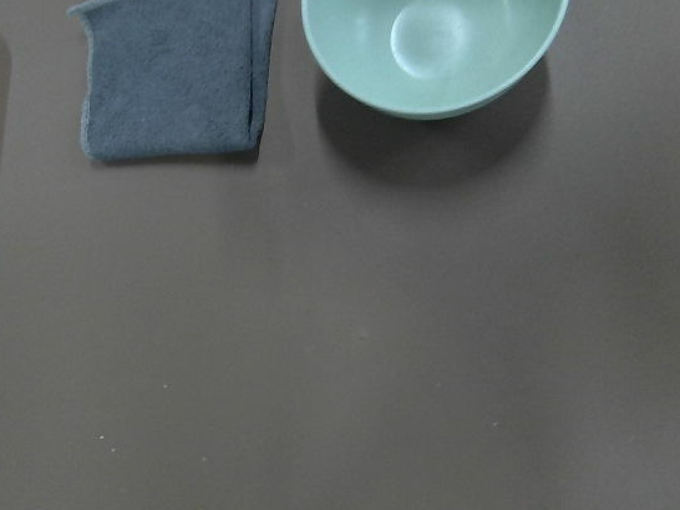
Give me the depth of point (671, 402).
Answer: ~29.2 centimetres.
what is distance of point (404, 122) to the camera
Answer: ~33.9 centimetres.
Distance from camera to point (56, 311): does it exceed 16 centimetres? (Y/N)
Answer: Y.
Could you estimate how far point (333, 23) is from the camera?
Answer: ~32.8 centimetres.
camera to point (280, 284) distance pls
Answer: ~34.6 centimetres.
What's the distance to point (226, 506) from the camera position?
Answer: ~34.1 centimetres.
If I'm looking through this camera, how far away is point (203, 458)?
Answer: ~34.7 centimetres.
